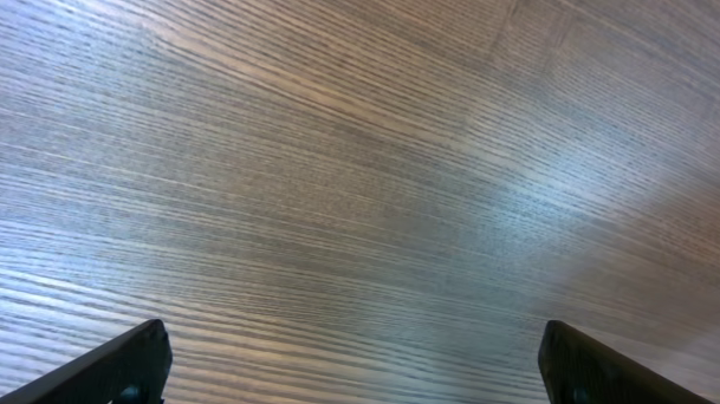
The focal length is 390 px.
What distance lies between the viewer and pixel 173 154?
0.183 metres

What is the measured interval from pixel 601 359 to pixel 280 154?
0.525ft

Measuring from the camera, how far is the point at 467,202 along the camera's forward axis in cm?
23.2

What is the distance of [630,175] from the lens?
0.259 m

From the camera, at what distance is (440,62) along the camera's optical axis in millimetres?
203

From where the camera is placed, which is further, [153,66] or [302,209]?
[302,209]

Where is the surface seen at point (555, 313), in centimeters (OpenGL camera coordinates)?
(14.2, -8.2, -27.9)

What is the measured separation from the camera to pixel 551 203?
0.816 ft

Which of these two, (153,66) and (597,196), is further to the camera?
(597,196)

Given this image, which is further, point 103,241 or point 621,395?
point 103,241

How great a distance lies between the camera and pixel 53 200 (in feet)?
0.576

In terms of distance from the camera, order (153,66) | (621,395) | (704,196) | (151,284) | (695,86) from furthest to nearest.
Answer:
(704,196)
(695,86)
(151,284)
(153,66)
(621,395)

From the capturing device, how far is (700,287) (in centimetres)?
31.3

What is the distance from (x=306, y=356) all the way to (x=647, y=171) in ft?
0.849

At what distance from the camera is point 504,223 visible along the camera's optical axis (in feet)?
0.800

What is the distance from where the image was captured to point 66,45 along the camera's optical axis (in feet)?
0.525

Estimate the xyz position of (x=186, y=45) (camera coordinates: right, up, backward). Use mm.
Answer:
(-78, 70, -171)

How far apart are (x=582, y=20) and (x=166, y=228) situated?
0.253 meters

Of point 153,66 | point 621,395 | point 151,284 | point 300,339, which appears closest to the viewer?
point 621,395

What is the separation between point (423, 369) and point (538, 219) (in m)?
0.127

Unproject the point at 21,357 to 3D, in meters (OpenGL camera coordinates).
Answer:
(-0.173, -0.079, -0.193)

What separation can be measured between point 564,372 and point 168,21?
0.193 m

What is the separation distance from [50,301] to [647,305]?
15.76 inches
